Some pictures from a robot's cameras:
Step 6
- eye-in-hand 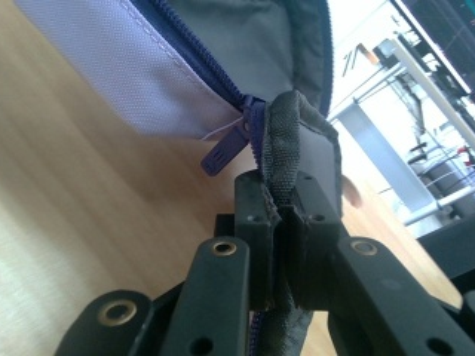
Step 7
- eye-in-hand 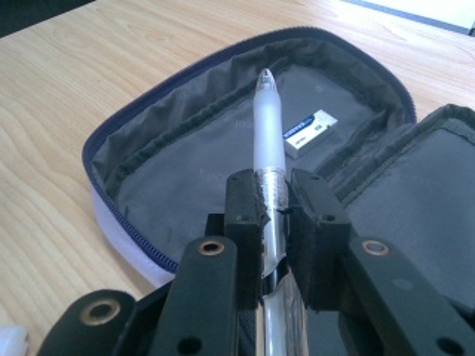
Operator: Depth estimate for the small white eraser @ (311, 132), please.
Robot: Roughly 22.6 centimeters
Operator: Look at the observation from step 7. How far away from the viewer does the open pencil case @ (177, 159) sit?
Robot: Roughly 21.9 centimeters
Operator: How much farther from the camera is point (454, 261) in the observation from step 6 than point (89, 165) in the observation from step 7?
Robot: 134.6 centimeters
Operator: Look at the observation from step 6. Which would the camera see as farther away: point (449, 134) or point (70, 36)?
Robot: Point (449, 134)
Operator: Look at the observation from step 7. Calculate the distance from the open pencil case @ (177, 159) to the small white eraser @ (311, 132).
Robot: Roughly 9.4 centimeters
